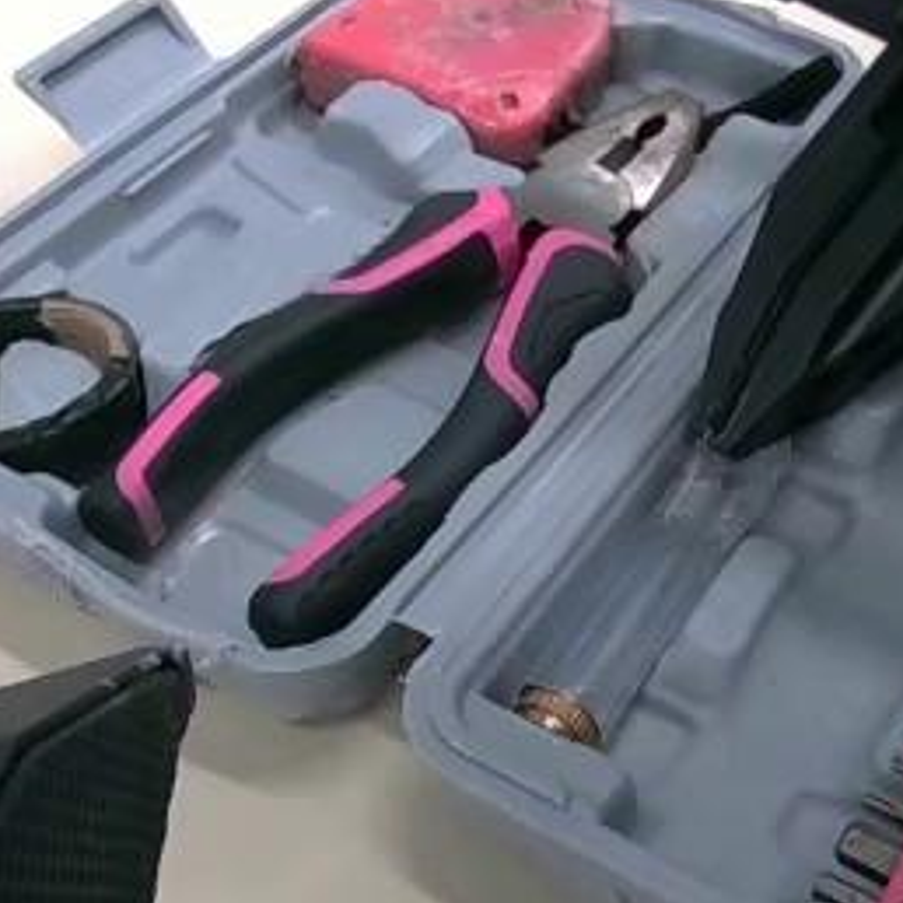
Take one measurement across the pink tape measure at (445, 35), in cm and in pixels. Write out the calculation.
Physical size ~ 6.2 cm
Edge pixels: (344, 7), (604, 79)
Size in pixels = sqrt((604 - 344)**2 + (79 - 7)**2) = 270 px
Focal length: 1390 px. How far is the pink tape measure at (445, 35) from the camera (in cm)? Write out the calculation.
Depth = focal length * physical size / size in pixels = 1390 * 6.2 / 270 = 31.9 cm
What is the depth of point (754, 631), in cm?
20.9
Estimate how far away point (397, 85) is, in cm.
30.0
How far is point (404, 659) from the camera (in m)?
0.21
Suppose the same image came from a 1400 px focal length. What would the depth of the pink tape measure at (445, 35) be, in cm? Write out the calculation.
Depth = focal length * physical size / size in pixels = 1400 * 6.2 / 270 = 32.1 cm
